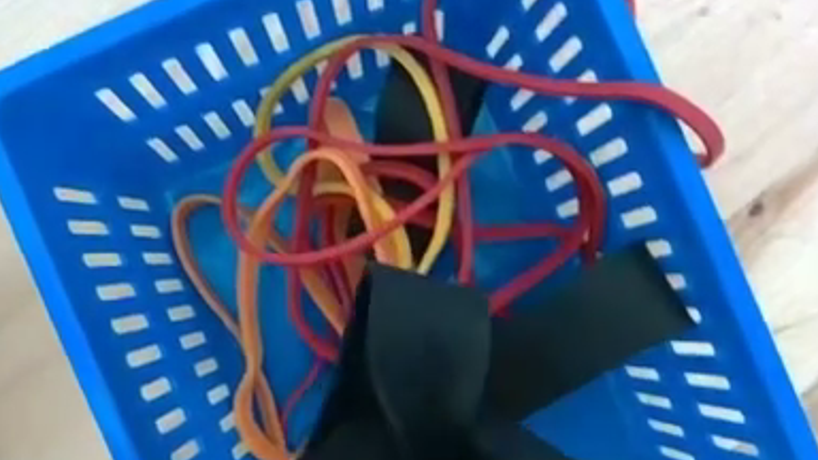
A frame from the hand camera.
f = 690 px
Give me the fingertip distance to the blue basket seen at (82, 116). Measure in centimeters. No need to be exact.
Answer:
About 9 cm
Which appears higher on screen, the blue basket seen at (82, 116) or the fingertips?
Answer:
The blue basket seen at (82, 116)
